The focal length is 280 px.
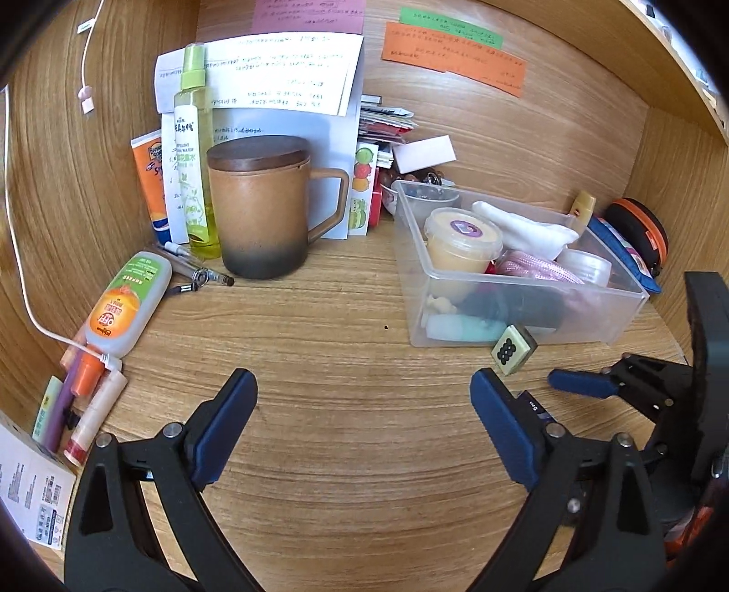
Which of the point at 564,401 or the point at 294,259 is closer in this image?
the point at 564,401

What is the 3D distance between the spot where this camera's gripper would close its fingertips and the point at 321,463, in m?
0.065

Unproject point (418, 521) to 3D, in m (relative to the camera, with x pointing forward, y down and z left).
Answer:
(0.112, 0.122, -0.030)

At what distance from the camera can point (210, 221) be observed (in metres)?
0.234

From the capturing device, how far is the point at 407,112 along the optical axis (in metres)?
0.264

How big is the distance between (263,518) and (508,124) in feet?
1.662

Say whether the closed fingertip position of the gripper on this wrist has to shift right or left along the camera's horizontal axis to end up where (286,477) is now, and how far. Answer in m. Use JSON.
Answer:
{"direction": "left", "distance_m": 0.042}

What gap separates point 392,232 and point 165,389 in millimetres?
291

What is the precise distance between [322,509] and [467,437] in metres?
0.099

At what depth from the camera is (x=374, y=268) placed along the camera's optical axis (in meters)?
0.276

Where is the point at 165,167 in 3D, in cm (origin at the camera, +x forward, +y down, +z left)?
(21.9, -13.4, 21.1)

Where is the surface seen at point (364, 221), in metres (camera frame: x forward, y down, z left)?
(0.309, -0.082, -0.001)

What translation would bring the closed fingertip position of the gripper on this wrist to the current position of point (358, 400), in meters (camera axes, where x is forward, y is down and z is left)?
(0.038, 0.033, 0.003)

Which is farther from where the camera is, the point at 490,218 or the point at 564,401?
the point at 490,218

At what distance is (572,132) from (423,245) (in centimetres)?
41.5

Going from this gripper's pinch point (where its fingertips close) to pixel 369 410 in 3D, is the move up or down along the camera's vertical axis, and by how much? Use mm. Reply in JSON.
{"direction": "down", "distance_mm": 38}

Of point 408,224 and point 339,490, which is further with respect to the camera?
point 408,224

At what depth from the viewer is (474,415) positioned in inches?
6.53

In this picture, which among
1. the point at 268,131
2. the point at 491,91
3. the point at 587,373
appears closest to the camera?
the point at 587,373

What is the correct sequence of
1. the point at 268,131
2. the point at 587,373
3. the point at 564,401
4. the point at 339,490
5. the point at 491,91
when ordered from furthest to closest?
the point at 491,91 → the point at 268,131 → the point at 564,401 → the point at 587,373 → the point at 339,490

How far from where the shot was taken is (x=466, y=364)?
0.651 ft

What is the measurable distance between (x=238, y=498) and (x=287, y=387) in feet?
0.262

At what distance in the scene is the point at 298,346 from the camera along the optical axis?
0.642ft

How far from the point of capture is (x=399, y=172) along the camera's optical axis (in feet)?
1.012

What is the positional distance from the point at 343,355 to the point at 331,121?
0.204 metres

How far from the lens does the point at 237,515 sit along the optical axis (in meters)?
0.102

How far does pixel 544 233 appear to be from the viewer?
8.33 inches
